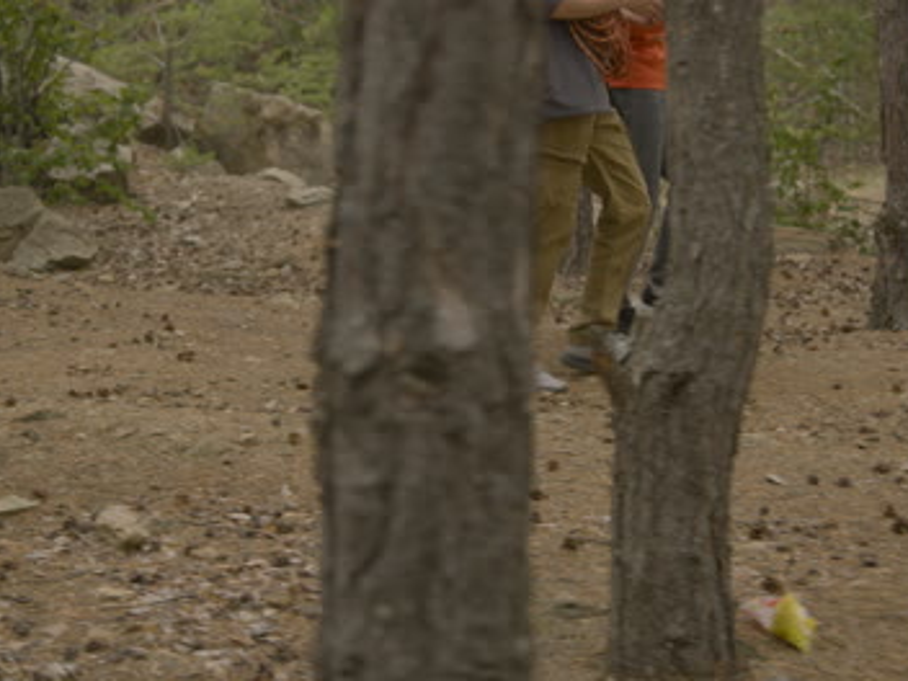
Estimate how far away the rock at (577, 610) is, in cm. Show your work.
Endpoints: (552, 609), (607, 609)
True span ≈ 15.0 cm
Span in the image = 607 - 552 = 55 px
Focal length ≈ 1510 px
Distance from the camera = focal length × true span / span in the image = 1510 × 15.0 / 55 = 411.8 cm
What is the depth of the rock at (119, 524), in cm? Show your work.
Endpoints: (104, 507), (147, 546)
True span ≈ 18.9 cm
Span in the image = √((147 - 104)² + (546 - 507)²) = 58 px
Distance from the camera = focal length × true span / span in the image = 1510 × 18.9 / 58 = 492.1 cm
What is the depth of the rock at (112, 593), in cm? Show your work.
Endpoints: (94, 592), (136, 594)
True span ≈ 12.3 cm
Span in the image = √((136 - 94)² + (594 - 592)²) = 42 px
Distance from the camera = focal length × true span / span in the image = 1510 × 12.3 / 42 = 442.2 cm
